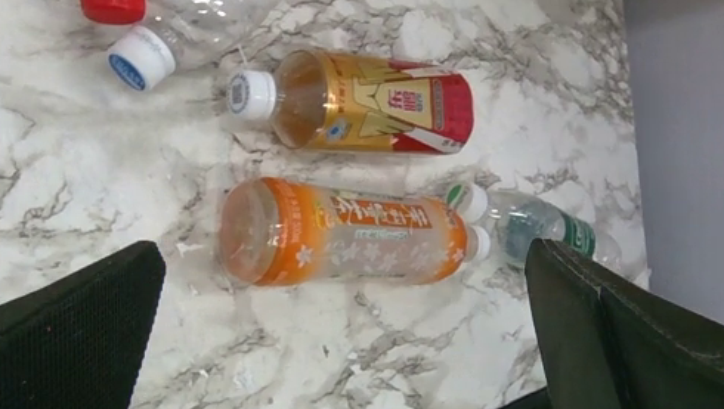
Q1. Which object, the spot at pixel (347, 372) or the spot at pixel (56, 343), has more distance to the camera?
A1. The spot at pixel (347, 372)

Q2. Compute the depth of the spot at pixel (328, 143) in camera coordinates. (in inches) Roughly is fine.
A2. 16 inches

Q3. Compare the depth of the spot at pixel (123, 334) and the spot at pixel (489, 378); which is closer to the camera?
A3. The spot at pixel (123, 334)

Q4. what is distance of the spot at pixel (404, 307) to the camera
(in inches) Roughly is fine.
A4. 20 inches

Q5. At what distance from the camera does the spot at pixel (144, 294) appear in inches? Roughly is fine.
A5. 6 inches

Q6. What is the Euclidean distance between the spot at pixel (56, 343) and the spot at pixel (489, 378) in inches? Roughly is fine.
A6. 21 inches

